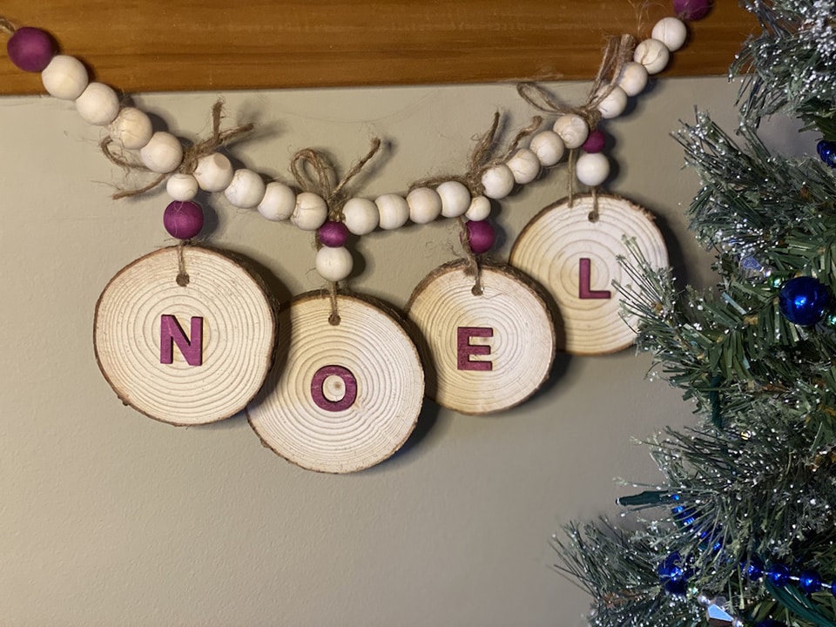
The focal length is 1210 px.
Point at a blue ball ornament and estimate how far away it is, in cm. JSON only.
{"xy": [804, 300], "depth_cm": 49.7}
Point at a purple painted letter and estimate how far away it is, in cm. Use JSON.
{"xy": [180, 340], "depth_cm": 64.2}
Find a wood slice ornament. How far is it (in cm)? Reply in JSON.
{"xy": [185, 334], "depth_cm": 64.3}
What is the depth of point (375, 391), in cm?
65.8
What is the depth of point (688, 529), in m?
0.561
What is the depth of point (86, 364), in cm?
66.6
